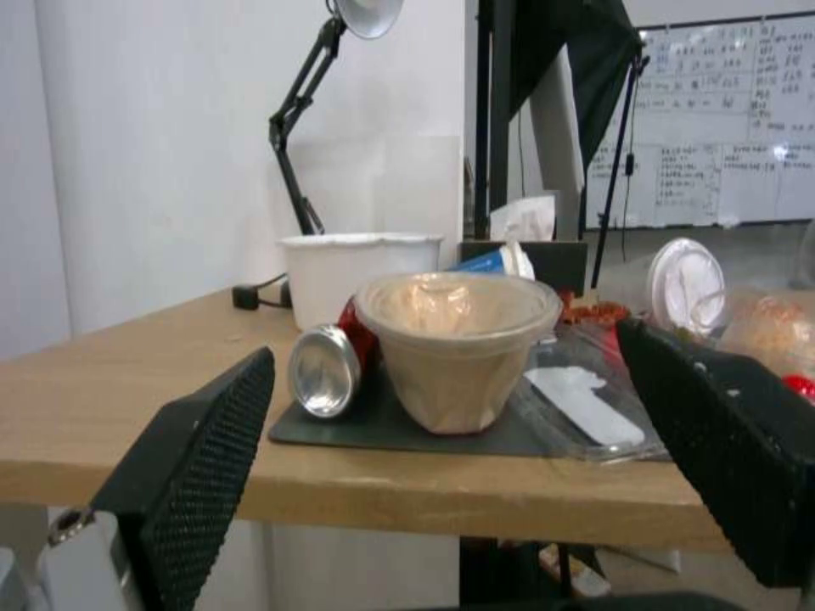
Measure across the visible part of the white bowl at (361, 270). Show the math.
True size ≈ 18.1 cm
Edges: (290, 284), (438, 256)
Size in the image = √((438 - 290)² + (284 - 256)²) = 151 px
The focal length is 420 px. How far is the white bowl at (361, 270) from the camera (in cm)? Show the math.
Distance from the camera = focal length × true size / size in the image = 420 × 18.1 / 151 = 50.3 cm
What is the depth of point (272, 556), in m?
0.919
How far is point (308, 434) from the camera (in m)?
0.272
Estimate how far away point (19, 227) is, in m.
0.807
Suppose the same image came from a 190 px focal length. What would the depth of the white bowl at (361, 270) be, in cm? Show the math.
Distance from the camera = focal length × true size / size in the image = 190 × 18.1 / 151 = 22.8 cm
